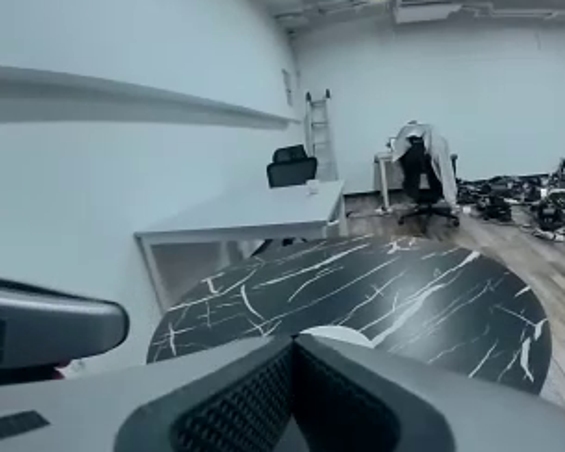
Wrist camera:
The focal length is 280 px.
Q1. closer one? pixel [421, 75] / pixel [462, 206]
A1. pixel [462, 206]

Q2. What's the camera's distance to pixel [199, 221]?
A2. 1.35 meters

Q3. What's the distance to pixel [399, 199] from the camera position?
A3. 3.93 meters

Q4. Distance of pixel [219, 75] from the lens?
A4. 1.95 meters

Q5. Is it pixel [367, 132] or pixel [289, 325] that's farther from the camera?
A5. pixel [367, 132]

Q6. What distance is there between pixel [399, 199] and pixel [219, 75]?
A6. 3.09 meters

